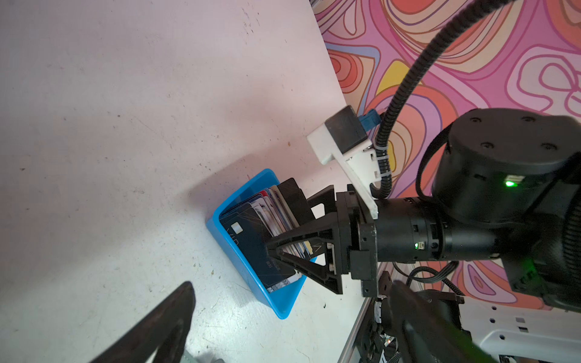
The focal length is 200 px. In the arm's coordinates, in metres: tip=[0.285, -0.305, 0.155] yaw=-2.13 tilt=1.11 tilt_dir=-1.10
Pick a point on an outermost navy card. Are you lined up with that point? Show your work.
Outermost navy card: pixel (251, 245)
Going straight down, the gripper lands at: (177, 286)
Error right in the image ≈ 0.057 m
Error up in the image ≈ 0.036 m
Image right, in the arm's axes = (cos(yaw), sin(yaw)) = (cos(-2.13), sin(-2.13)) = (-0.531, -0.848)
Image up, in the arm's axes = (-sin(yaw), cos(yaw)) = (0.848, -0.531)
Move = error right · image right + error up · image up = 0.057 · (-0.531, -0.848) + 0.036 · (0.848, -0.531) = (0.000, -0.067) m
Goal = tip + move = (0.285, -0.305) + (0.000, -0.067) = (0.285, -0.372) m
Length of the move = √(0.000² + (-0.067)²) = 0.067 m
Lined up (within 0.02 m)? 0.067 ≥ 0.02, so no
